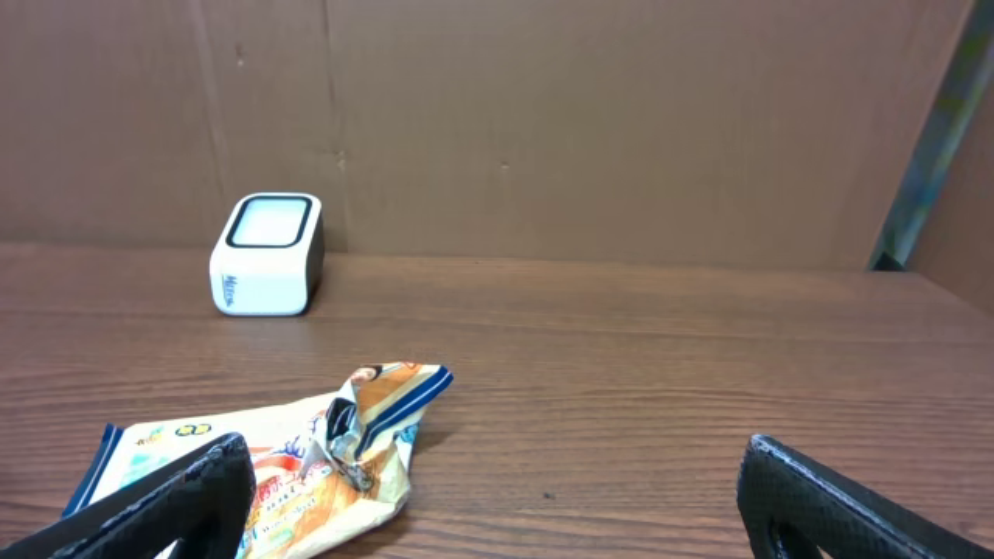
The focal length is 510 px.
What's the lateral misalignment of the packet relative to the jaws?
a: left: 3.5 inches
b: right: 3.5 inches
a: left: 3.5 inches
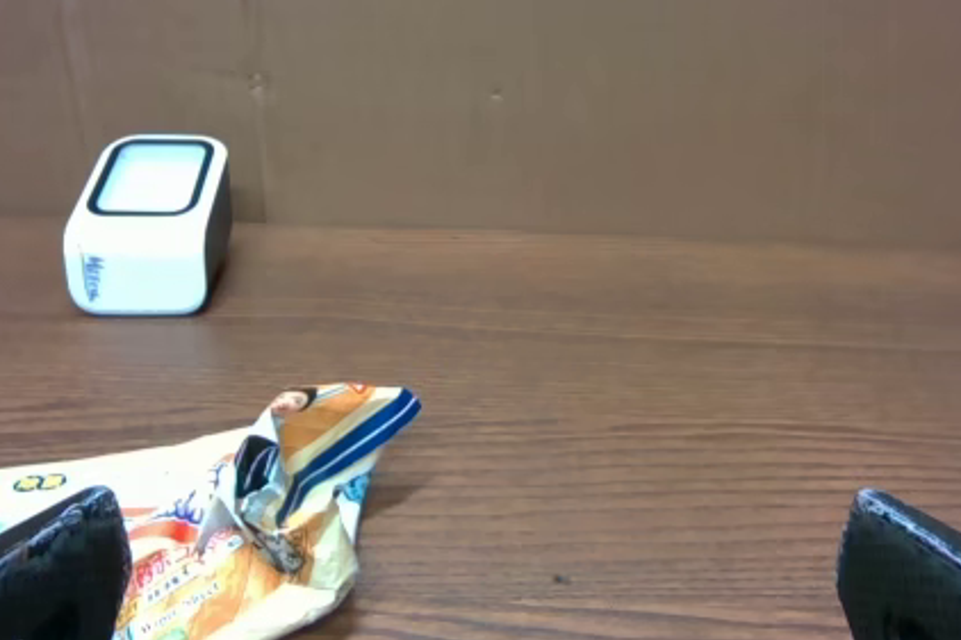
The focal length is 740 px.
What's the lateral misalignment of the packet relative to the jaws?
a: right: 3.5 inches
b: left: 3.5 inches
b: left: 3.5 inches
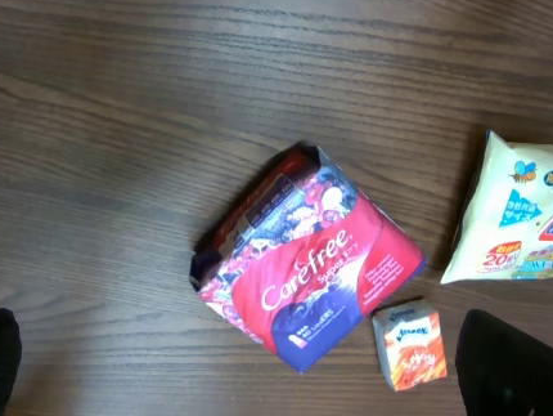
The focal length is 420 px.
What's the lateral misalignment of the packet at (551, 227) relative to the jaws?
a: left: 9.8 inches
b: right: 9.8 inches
b: right: 9.8 inches
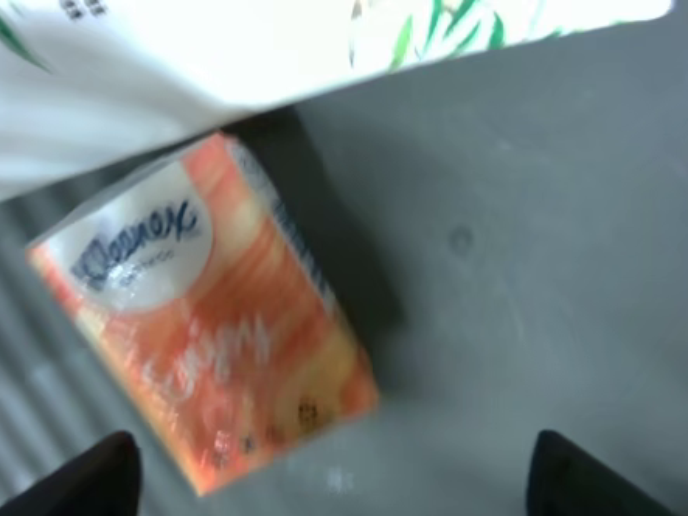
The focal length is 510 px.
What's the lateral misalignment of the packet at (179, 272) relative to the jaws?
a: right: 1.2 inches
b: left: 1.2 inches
b: left: 1.2 inches
